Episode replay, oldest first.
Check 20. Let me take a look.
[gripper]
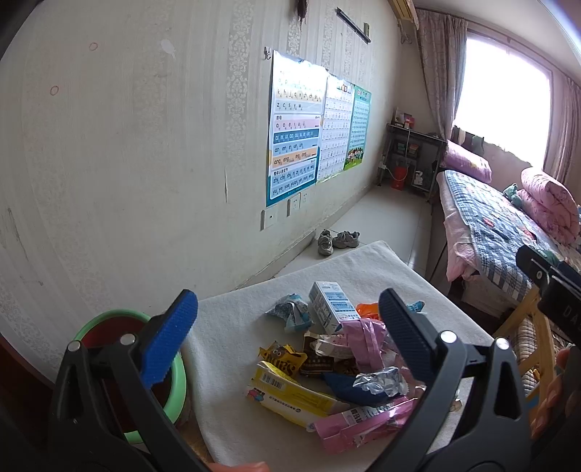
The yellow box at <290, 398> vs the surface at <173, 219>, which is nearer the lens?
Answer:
The yellow box at <290, 398>
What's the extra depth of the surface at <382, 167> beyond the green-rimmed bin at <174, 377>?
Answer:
Around 2.06 metres
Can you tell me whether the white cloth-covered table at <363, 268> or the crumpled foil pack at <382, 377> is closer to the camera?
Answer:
The crumpled foil pack
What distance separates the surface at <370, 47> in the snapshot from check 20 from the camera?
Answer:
Around 1.13 metres
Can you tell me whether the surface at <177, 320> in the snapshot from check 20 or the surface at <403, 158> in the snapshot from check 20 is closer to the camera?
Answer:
The surface at <177, 320> in the snapshot from check 20
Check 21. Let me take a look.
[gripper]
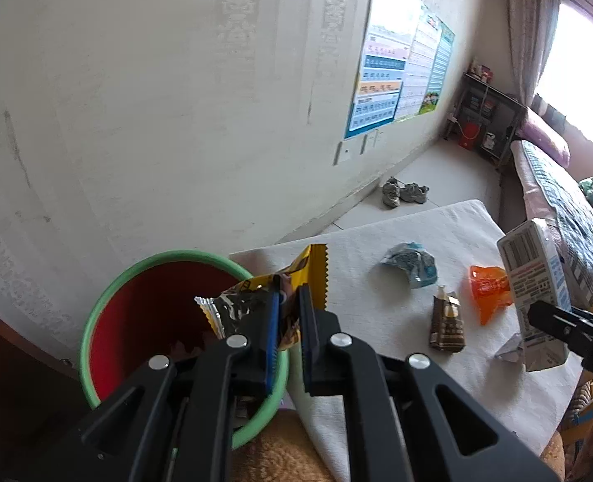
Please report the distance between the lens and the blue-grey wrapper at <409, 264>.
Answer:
Around 0.34 metres
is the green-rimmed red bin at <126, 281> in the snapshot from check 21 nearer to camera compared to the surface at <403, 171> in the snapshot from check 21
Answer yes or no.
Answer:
Yes
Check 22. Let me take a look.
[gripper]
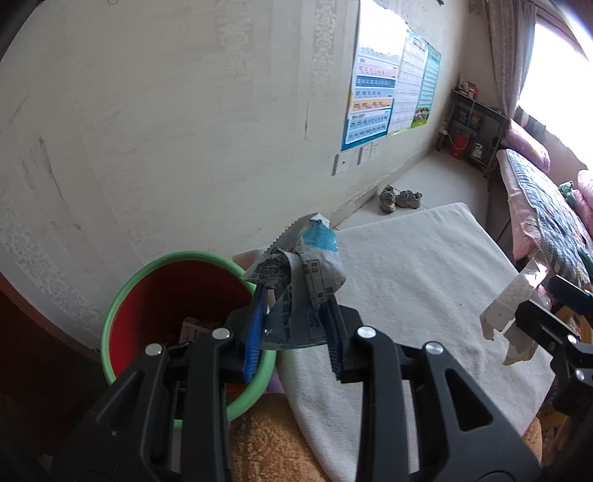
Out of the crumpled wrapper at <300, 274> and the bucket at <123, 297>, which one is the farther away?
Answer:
The bucket
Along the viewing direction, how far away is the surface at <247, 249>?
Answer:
Around 0.69 metres
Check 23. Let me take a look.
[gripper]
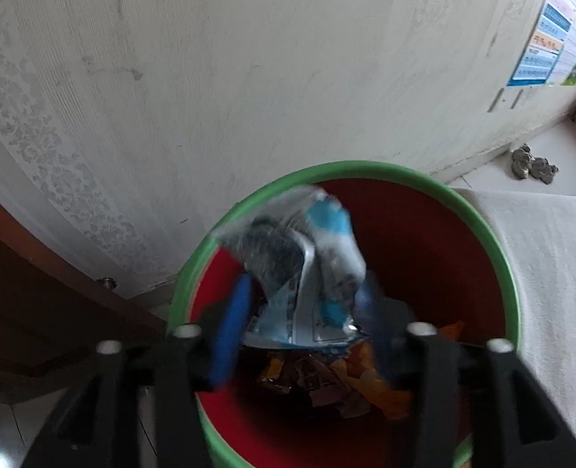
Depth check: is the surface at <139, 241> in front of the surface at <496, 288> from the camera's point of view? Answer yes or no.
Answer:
No
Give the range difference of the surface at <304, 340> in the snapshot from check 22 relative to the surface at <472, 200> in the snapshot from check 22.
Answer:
Around -1.26 metres
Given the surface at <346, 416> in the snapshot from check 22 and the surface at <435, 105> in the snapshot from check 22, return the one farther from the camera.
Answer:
The surface at <435, 105> in the snapshot from check 22
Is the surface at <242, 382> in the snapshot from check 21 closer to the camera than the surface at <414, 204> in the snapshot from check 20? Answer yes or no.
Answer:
Yes
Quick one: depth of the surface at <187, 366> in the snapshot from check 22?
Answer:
Around 0.06 metres
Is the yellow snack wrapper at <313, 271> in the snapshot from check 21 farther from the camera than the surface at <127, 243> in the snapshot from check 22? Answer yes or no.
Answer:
No
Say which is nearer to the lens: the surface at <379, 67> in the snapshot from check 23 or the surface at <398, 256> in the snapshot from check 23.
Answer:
The surface at <398, 256> in the snapshot from check 23
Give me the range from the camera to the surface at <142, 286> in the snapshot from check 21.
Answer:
Around 0.29 metres
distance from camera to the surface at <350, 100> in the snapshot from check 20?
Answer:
Around 1.14 metres
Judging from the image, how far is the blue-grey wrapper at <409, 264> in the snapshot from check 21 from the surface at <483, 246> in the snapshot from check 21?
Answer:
Around 0.24 metres
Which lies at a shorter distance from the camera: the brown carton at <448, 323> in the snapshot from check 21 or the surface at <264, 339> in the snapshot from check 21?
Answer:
The surface at <264, 339> in the snapshot from check 21
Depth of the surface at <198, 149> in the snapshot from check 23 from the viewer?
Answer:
Around 0.32 metres
